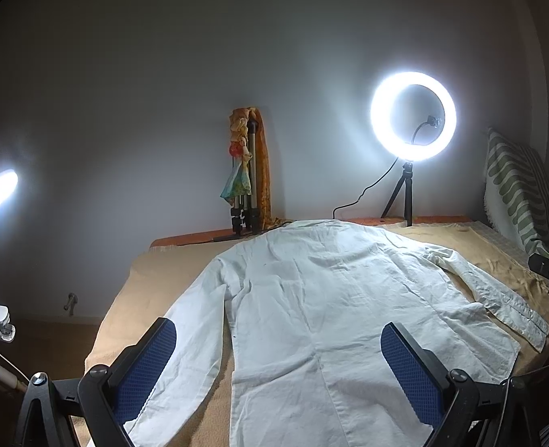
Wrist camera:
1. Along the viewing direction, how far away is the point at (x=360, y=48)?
The point at (x=360, y=48) sits 56.2cm from the camera.
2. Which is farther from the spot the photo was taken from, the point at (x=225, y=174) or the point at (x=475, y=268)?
Measured from the camera, the farther of the point at (x=225, y=174) and the point at (x=475, y=268) is the point at (x=225, y=174).
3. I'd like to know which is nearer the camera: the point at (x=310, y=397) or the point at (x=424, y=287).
Between the point at (x=310, y=397) and the point at (x=424, y=287), the one more in the foreground is the point at (x=310, y=397).
